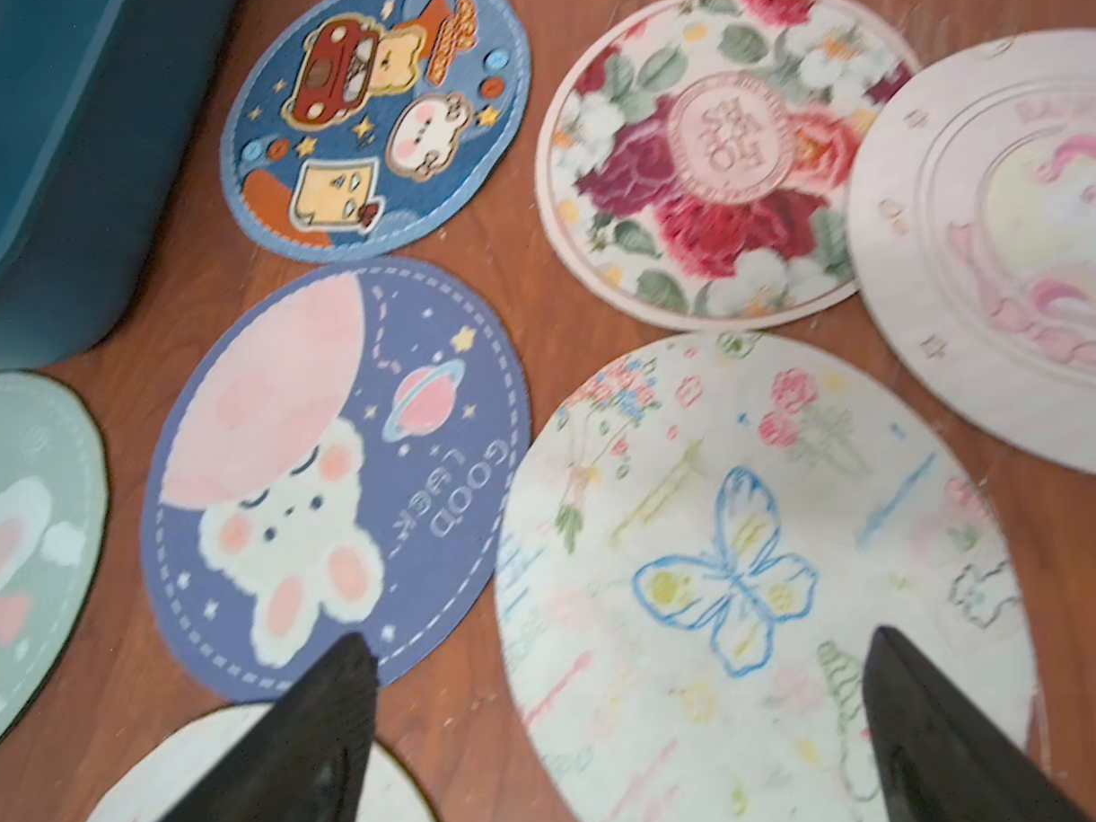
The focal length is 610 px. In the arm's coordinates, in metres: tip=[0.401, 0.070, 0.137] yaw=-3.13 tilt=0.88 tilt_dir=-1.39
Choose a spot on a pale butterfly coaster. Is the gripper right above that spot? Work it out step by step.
Pale butterfly coaster: pixel (750, 568)
Where the gripper would land: (702, 630)
Error right in the picture ≈ 0.018 m
Error up in the picture ≈ 0.019 m
Picture right, in the arm's axes = (cos(yaw), sin(yaw)) = (cos(-3.13), sin(-3.13)) = (-1.000, -0.012)
Picture up, in the arm's axes = (-sin(yaw), cos(yaw)) = (0.012, -1.000)
Move = error right * picture right + error up * picture up = 0.018 * (-1.000, -0.012) + 0.019 * (0.012, -1.000) = (-0.018, -0.019) m
New position = tip + move = (0.401, 0.070) + (-0.018, -0.019) = (0.383, 0.051) m
Length of the move = sqrt((-0.018)^2 + (-0.019)^2) = 0.026 m
Lined up (within 0.02 m)? 0.026 >= 0.02, so no
